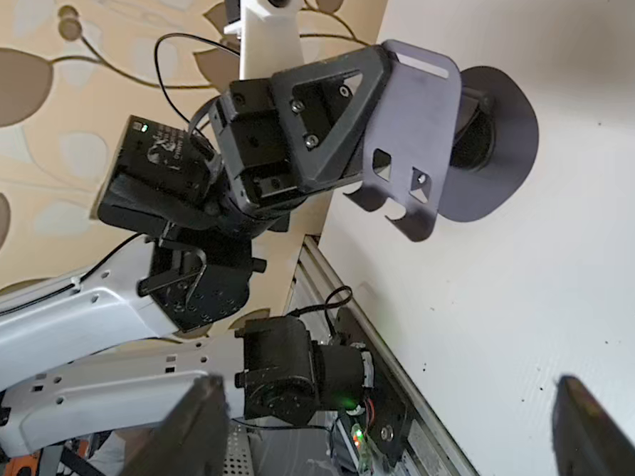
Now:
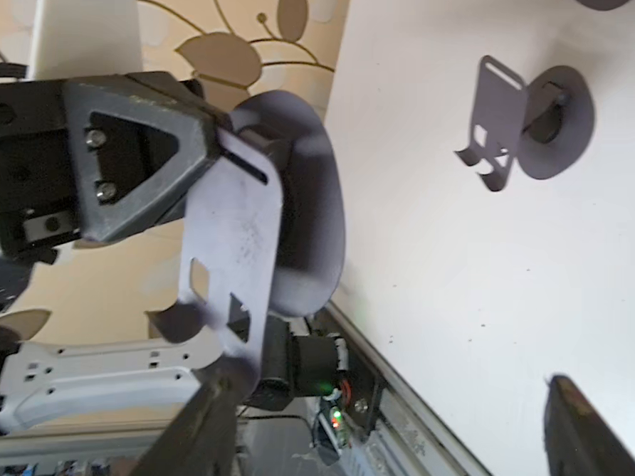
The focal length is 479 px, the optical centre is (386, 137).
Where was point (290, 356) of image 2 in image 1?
[315, 362]
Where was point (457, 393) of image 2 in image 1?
[503, 454]
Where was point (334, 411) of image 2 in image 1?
[356, 429]
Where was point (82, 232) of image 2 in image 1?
moved
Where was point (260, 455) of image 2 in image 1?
[271, 441]
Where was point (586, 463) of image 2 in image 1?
on the gripper
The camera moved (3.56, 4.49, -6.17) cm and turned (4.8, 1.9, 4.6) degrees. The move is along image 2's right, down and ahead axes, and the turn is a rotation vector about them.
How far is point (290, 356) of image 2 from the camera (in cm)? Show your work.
Same point in image 1: (315, 362)
Lens distortion: small, but non-square pixels can throw off triangulation
Depth: about 54.9 cm
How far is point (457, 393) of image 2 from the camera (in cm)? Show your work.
Same point in image 1: (503, 454)
Lens distortion: small, but non-square pixels can throw off triangulation
Depth: about 41.4 cm
